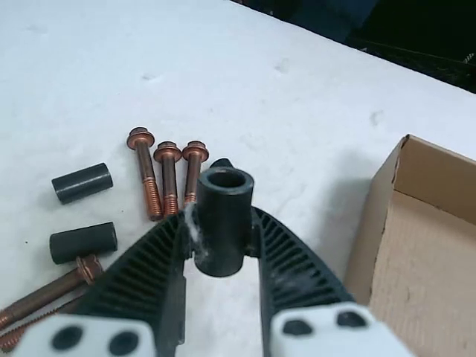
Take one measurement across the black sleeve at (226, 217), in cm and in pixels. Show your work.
Actual span ≈ 2.2 cm
Endpoints: (194, 216), (252, 219)
Span in pixels = √((252 − 194)² + (219 − 216)²) = 58 px
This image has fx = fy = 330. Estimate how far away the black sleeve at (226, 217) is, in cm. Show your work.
Depth = focal length × actual span ÷ span in pixels = 330 × 2.2 ÷ 58 = 12.5 cm
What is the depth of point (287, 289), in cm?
9.2
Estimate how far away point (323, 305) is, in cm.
8.7
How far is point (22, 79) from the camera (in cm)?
30.1
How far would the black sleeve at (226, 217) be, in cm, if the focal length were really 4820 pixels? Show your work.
Depth = focal length × actual span ÷ span in pixels = 4820 × 2.2 ÷ 58 = 182.8 cm
